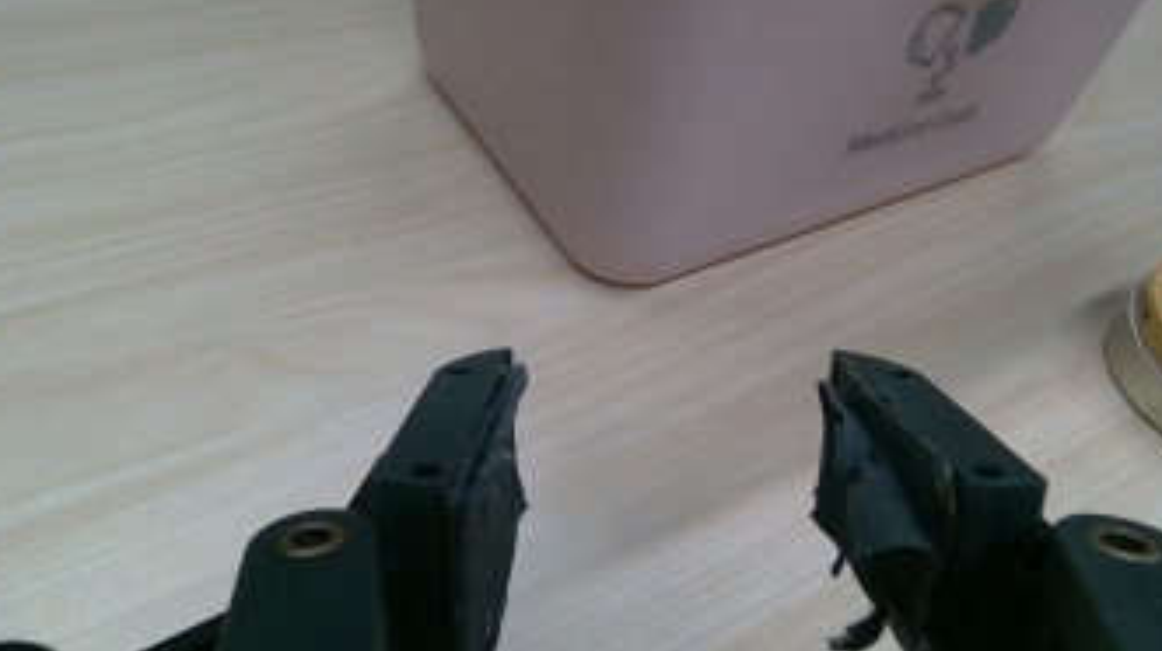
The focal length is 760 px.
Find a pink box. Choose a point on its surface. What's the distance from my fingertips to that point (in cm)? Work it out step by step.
Where the fingertips would meet: at (677, 417), depth ≈ 11.2 cm
Pink box: at (708, 99), depth ≈ 17.2 cm
Ahead = object depth − fingertip depth = 17.2 − 11.2 = 6.0 cm
Right of the fingertips ≈ 1.3 cm
Down from the fingertips ≈ -6.9 cm
Distance = √(ahead² + right² + down²) = √(6.0² + 1.3² + (-6.9)²) = 9.2 cm
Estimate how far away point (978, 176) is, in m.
0.275
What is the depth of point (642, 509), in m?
0.174
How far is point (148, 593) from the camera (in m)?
0.150
